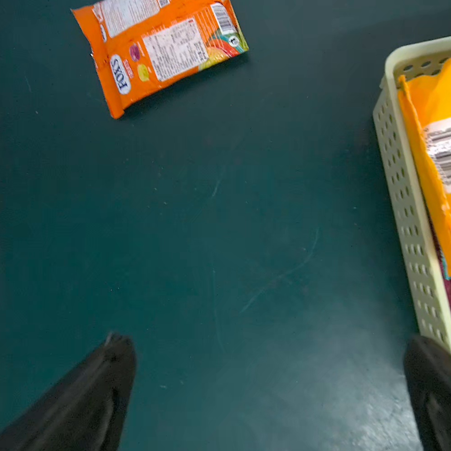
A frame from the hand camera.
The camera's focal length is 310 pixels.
Prompt: I need the orange packet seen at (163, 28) at the basket seen at (417, 59). Do I move it left or right in the picture?
Response: Right

Prompt: Down or up — which way should the gripper shift in the frame to approach the basket seen at (417, 59)?
Response: Up

Prompt: would the gripper's fingertips end up beyond the orange packet after going 21 cm forward? Write 1 for yes and 0 for no.
Response: 0

